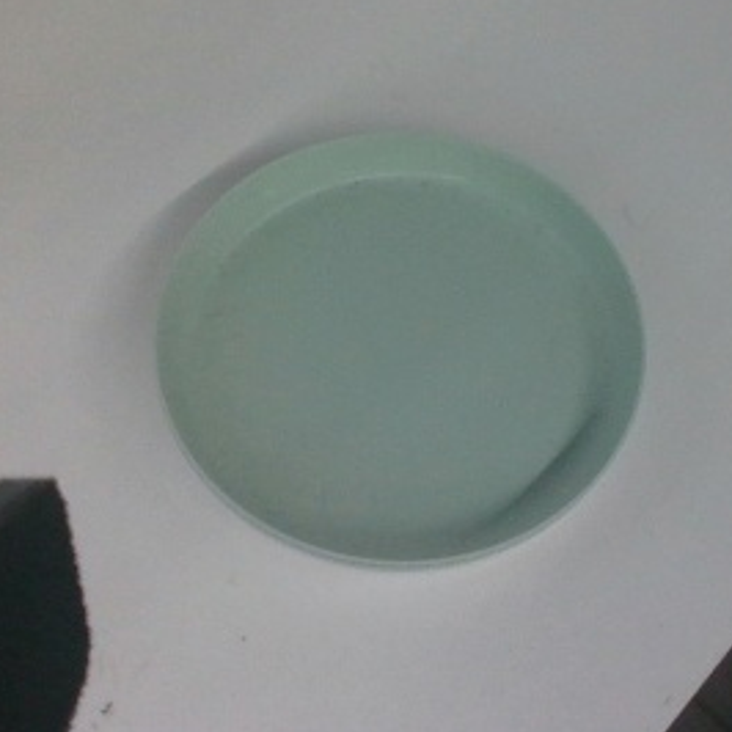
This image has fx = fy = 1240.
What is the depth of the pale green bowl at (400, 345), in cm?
49.0
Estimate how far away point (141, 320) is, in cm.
49.3
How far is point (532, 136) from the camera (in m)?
0.572
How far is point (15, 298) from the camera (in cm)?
48.8
